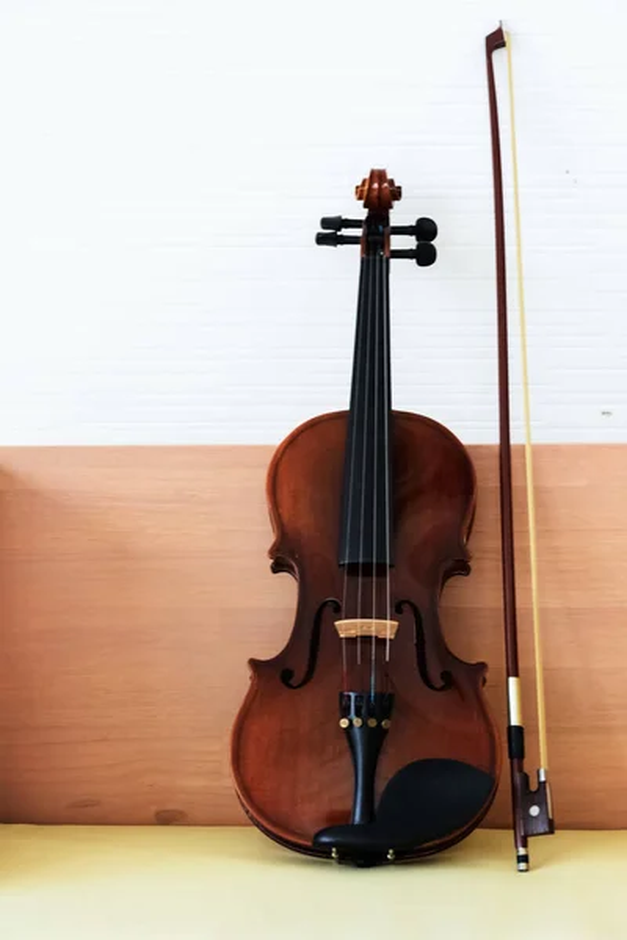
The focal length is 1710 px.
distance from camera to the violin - 5 ft.
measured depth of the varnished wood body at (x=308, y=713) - 5 ft.
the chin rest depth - 5 ft.
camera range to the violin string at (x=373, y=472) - 5 ft.
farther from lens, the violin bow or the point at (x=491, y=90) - The point at (x=491, y=90).
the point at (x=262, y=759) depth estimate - 5 ft.
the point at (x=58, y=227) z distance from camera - 6 ft.
